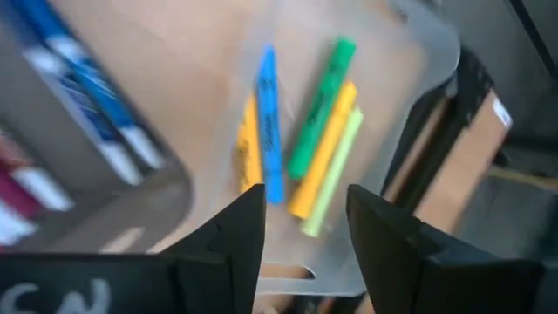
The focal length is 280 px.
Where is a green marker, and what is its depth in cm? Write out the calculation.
Position in the image: (324, 98)
Edges: (292, 179), (348, 39)
Size in pixels = √((348 - 292)² + (179 - 39)²) = 151 px
Real size ≈ 12.3 cm
Distance from the camera = focal length × real size / size in pixels = 280 × 12.3 / 151 = 22.8 cm
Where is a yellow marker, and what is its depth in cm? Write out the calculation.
Position in the image: (302, 199)
Edges: (297, 215), (349, 82)
Size in pixels = √((349 - 297)² + (215 - 82)²) = 143 px
Real size ≈ 11.9 cm
Distance from the camera = focal length × real size / size in pixels = 280 × 11.9 / 143 = 23.3 cm
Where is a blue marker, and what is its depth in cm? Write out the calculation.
Position in the image: (268, 112)
Edges: (264, 57), (274, 203)
Size in pixels = √((274 - 264)² + (203 - 57)²) = 146 px
Real size ≈ 11.0 cm
Distance from the camera = focal length × real size / size in pixels = 280 × 11.0 / 146 = 21.1 cm
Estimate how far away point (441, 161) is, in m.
0.31
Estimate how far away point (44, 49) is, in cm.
14.9
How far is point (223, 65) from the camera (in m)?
0.21
